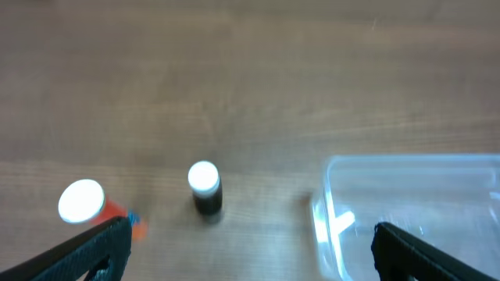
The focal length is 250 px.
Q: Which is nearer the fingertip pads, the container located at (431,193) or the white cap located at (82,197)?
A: white cap
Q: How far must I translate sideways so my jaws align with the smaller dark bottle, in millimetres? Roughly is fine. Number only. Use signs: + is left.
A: 45
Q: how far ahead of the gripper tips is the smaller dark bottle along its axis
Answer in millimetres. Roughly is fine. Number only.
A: 133
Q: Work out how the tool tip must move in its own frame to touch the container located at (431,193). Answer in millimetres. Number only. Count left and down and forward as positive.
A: [-261, 156, 222]
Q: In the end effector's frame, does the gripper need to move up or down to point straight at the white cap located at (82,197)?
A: down
